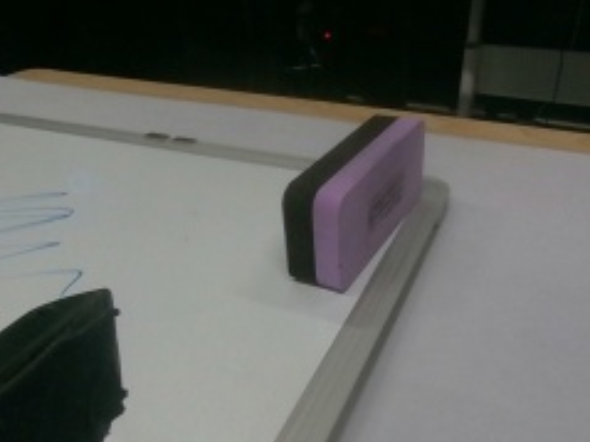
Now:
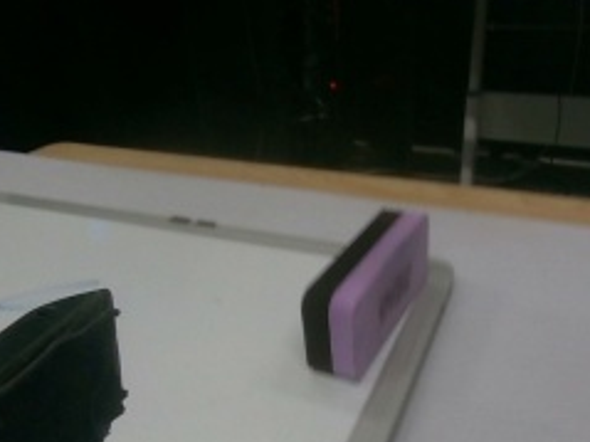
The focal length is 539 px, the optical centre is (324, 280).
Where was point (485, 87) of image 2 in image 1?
[484, 40]
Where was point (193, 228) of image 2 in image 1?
[170, 144]
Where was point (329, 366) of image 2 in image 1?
[312, 272]
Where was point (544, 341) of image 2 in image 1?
[544, 260]
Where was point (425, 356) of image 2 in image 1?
[417, 271]
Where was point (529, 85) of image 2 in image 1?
[530, 38]
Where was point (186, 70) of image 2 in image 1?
[173, 10]
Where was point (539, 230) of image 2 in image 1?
[540, 157]
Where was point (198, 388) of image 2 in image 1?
[168, 296]
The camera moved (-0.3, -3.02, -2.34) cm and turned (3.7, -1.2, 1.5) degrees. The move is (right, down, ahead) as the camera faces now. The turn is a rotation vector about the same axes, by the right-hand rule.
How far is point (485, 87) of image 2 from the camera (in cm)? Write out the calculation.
Same point in image 1: (484, 40)
Lens distortion: small
With the camera's turn undone = (484, 40) rotated by (-3.7, 1.2, -1.5) degrees = (486, 75)
Shift in y = 75 - 87 = -12 px
Pixels from centre = 75 - 280 = -205 px
Depth = (focal length × move down - pixels from centre × move ahead) / shift = (539 × (-3.02) - (-205) × (-2.34)) / (-12) = (-1627.78 - 479.7) / (-12) = -2107.48 / (-12) = 175.6 cm
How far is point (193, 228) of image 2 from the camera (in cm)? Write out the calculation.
Same point in image 1: (170, 144)
Lens distortion: small
With the camera's turn undone = (170, 144) rotated by (-3.7, 1.2, -1.5) degrees = (181, 185)
Shift in y = 185 - 228 = -43 px
Pixels from centre = 185 - 280 = -95 px
Depth = (focal length × move down - pixels from centre × move ahead) / shift = (539 × (-3.02) - (-95) × (-2.34)) / (-43) = (-1627.78 - 222.3) / (-43) = -1850.08 / (-43) = 43.0 cm
